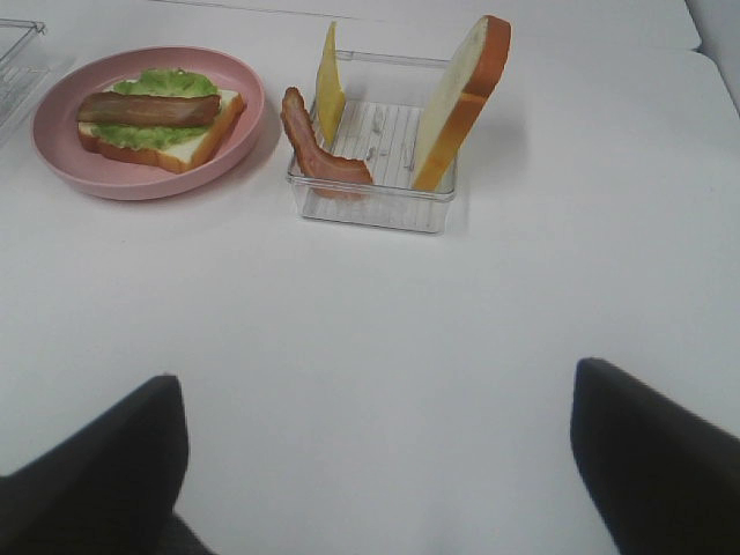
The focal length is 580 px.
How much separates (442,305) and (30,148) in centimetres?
40.3

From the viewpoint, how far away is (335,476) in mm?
346

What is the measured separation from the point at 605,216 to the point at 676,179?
0.290 ft

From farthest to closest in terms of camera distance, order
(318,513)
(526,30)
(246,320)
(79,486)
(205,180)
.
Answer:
(526,30)
(205,180)
(246,320)
(318,513)
(79,486)

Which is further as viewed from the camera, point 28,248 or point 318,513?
point 28,248

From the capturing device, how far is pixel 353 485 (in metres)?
0.343

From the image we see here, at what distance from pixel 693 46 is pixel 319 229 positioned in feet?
1.635

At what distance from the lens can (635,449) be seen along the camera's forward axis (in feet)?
0.315

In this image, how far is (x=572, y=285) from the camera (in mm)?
441

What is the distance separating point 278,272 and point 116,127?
0.209 metres

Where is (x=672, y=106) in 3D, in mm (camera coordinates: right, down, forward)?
(305, -151, 588)

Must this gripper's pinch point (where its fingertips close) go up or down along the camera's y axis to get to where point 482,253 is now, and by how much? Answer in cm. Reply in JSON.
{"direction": "up", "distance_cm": 3.3}

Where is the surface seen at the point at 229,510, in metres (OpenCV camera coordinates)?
(-0.080, 0.146, 0.334)

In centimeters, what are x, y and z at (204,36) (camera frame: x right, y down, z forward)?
(-18.9, -25.1, 66.4)

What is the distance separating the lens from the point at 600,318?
42.1cm

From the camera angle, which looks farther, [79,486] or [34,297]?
[34,297]

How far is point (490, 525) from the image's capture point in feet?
1.079

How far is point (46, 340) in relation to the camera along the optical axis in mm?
406

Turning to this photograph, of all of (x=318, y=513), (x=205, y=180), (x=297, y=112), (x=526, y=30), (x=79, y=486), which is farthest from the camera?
(x=526, y=30)

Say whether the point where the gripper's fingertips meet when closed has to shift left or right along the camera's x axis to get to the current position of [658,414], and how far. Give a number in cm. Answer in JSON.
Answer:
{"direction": "right", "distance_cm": 4.6}

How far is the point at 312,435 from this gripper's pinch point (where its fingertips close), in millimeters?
258

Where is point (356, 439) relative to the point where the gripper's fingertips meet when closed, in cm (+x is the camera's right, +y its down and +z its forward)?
(-0.8, 8.3, 24.0)

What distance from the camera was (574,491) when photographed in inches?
13.45

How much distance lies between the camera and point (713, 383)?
389 millimetres

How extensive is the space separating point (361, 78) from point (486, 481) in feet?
1.289

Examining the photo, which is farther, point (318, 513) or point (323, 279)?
point (323, 279)

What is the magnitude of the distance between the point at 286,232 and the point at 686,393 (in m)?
0.310
